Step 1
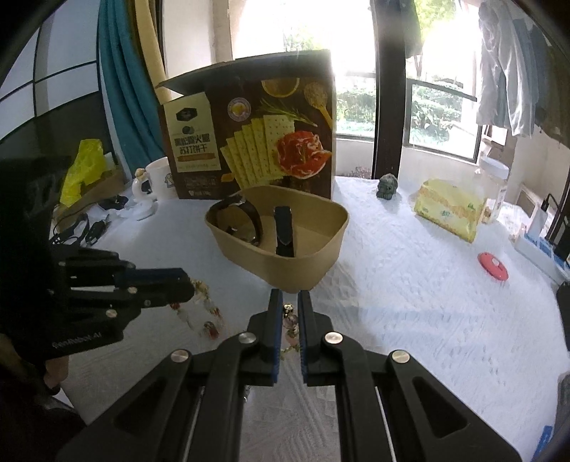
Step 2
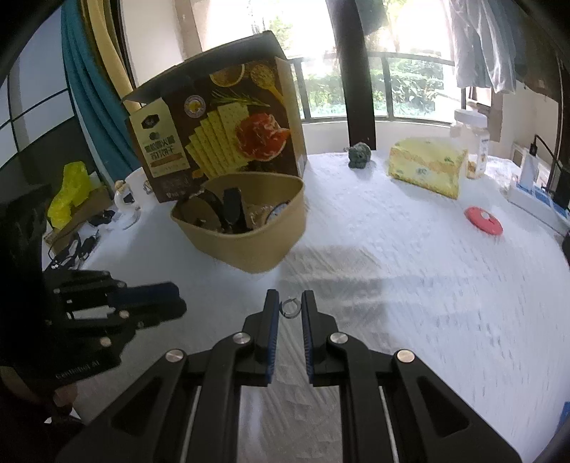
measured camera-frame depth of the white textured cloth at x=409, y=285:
166 millimeters
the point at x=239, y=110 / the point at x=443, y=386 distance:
361 millimeters
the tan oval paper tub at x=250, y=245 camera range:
192 millimeters
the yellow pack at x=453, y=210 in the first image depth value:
264 millimeters
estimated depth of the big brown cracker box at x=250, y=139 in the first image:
321 millimeters
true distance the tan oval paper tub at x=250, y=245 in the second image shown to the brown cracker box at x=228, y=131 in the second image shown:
219 millimeters
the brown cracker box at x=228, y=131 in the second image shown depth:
308 millimeters
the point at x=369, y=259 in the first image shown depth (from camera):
254 millimeters
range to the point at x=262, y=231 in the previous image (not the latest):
281 millimeters
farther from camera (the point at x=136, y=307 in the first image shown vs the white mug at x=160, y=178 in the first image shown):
the white mug at x=160, y=178 in the first image shown
